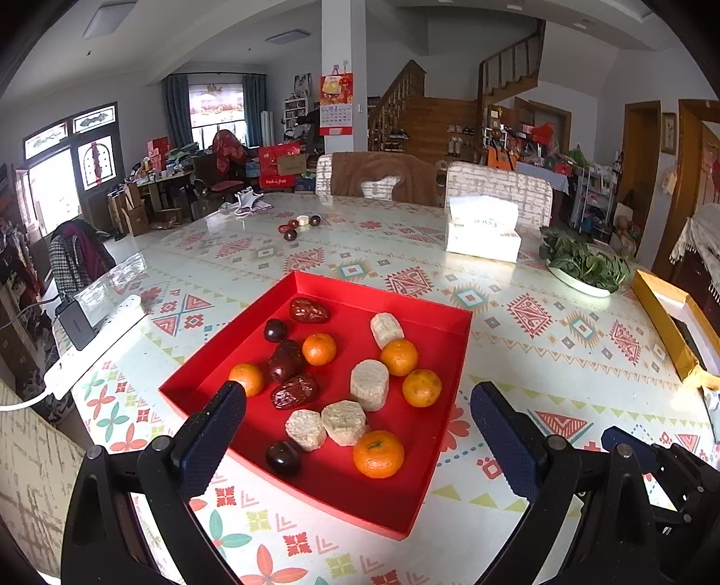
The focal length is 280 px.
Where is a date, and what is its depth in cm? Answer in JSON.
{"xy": [301, 389], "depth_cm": 22.1}
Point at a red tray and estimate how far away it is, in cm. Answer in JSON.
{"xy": [383, 506], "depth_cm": 15.7}
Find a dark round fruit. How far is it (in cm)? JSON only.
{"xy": [281, 456], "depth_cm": 16.9}
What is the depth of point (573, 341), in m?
0.283
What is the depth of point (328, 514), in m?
0.154
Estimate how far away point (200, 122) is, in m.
4.202
